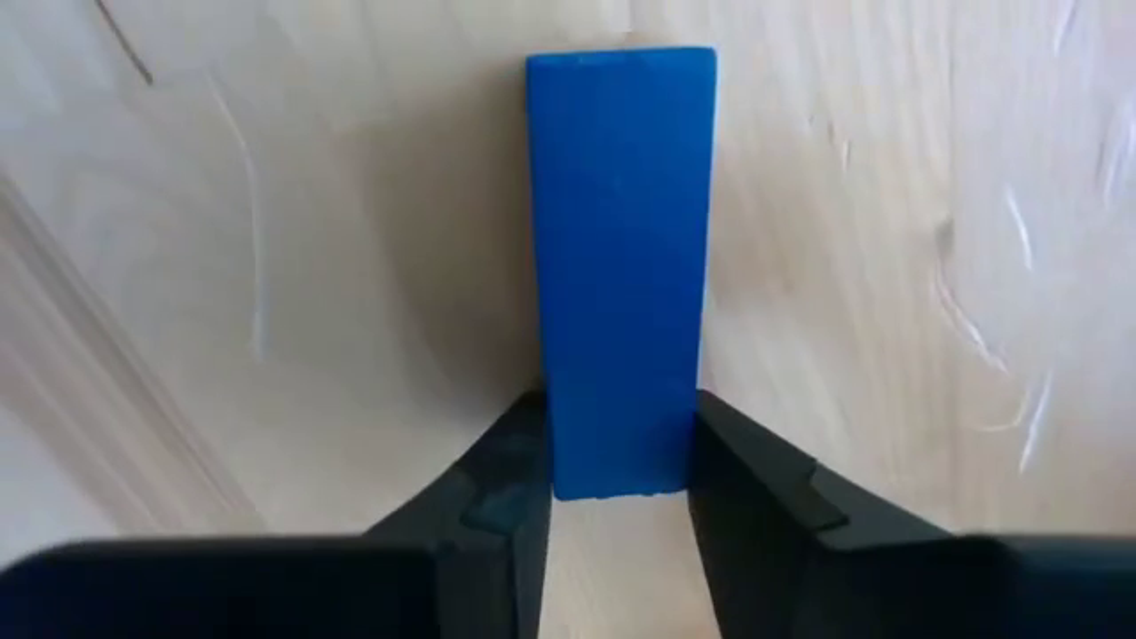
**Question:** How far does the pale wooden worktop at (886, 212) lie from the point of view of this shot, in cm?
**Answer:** 8.8 centimetres

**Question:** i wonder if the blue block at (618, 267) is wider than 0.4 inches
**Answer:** yep

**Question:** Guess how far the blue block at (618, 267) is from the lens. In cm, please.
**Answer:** 7.8 centimetres

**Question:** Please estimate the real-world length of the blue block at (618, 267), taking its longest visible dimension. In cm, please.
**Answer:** 6.6 centimetres

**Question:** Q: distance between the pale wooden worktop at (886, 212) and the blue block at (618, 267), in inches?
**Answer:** 1.7 inches

